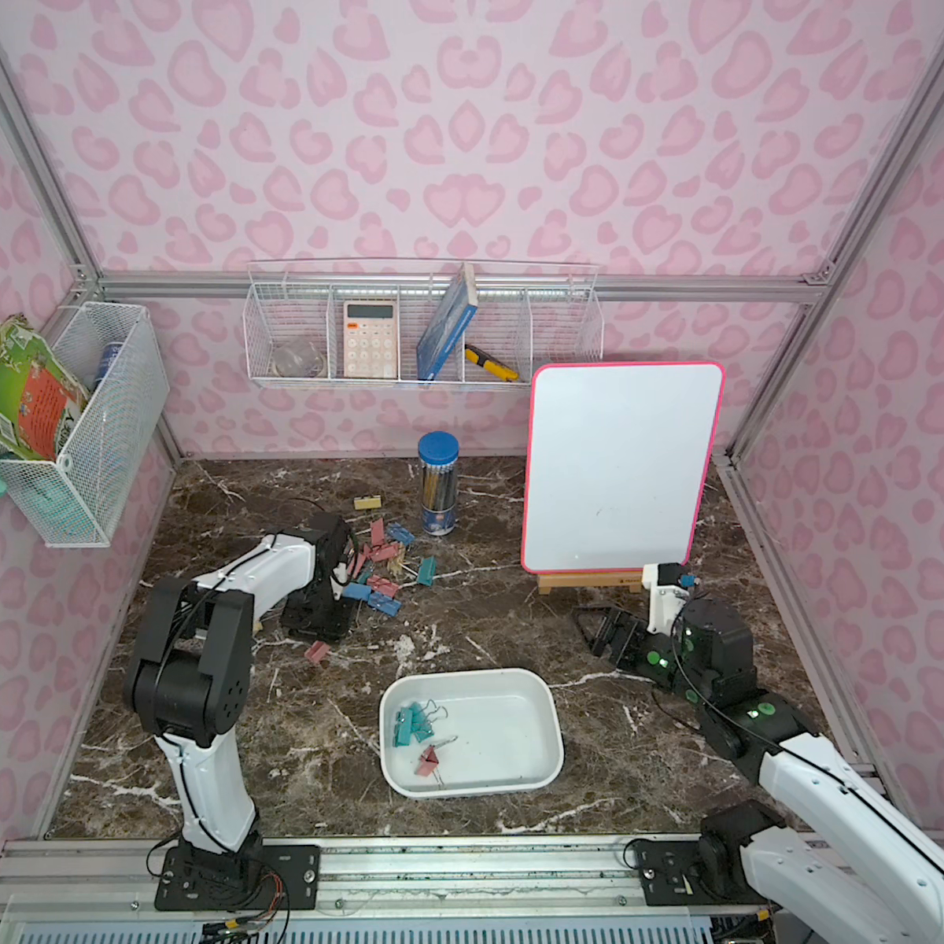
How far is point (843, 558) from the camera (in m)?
0.976
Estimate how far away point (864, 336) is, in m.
0.922
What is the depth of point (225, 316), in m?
1.034
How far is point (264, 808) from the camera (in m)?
0.805
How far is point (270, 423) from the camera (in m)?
1.212
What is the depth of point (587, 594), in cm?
101.7
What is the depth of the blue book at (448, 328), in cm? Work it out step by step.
Physical size ≈ 19.7 cm
Edge pixels: (419, 384), (478, 273)
Size in pixels = √((478 - 419)² + (384 - 273)²) = 126 px
Focal length ≈ 590 px
Distance = focal length · physical size / size in pixels = 590 · 19.7 / 126 = 92.2 cm
